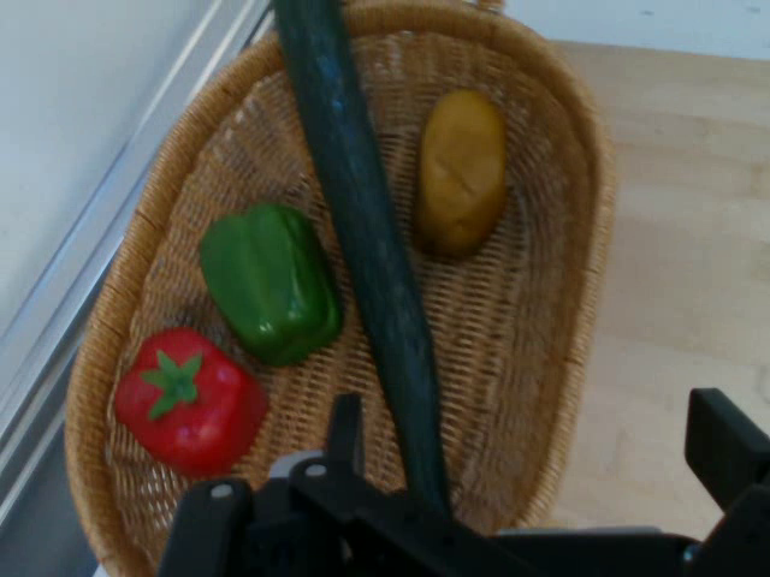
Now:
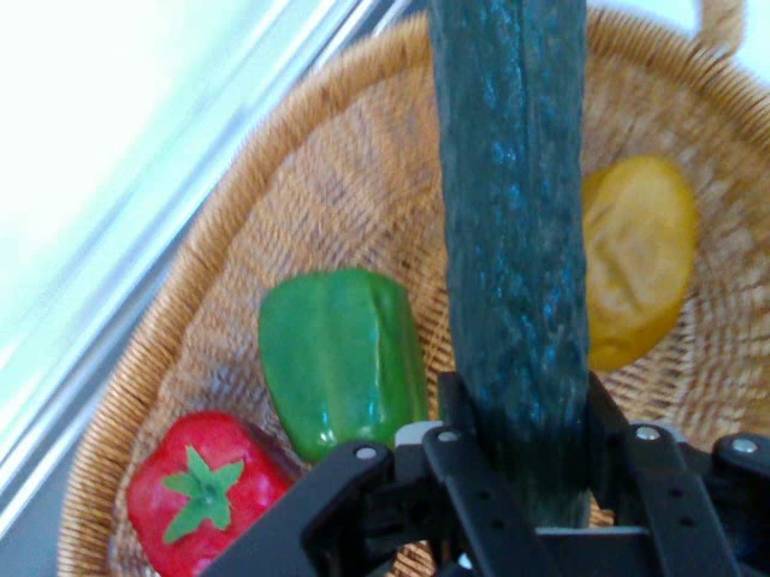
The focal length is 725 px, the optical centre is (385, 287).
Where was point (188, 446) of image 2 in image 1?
[158, 352]
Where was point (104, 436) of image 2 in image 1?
[90, 360]
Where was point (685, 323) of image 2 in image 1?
[520, 212]
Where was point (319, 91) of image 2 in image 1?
[220, 89]
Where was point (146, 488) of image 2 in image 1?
[128, 390]
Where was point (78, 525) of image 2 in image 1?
[79, 427]
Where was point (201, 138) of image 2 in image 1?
[138, 160]
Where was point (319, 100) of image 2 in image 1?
[222, 95]
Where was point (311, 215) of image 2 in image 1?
[232, 188]
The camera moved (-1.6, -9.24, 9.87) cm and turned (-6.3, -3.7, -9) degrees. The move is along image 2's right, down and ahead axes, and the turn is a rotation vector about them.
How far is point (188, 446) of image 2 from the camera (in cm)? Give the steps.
Match in image 1: (158, 352)
Lens distortion: small
With the camera's turn undone = (158, 352) rotated by (6.3, 3.7, 9) degrees = (208, 240)
Shift in y = 240 − 446 = -206 px
Pixels from centre = 240 − 287 = -47 px
Depth = (focal length × move down − pixels from centre × move ahead) / shift = (725 × (-9.24) − (-47) × 9.87) / (-206) = (-6699 − (-463.89)) / (-206) = -6235.11 / (-206) = 30.3 cm
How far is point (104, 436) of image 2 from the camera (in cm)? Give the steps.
Match in image 1: (90, 360)
Lens distortion: small
With the camera's turn undone = (90, 360) rotated by (6.3, 3.7, 9) degrees = (142, 237)
Shift in y = 237 − 436 = -199 px
Pixels from centre = 237 − 287 = -50 px
Depth = (focal length × move down − pixels from centre × move ahead) / shift = (725 × (-9.24) − (-50) × 9.87) / (-199) = (-6699 − (-493.5)) / (-199) = -6205.5 / (-199) = 31.2 cm
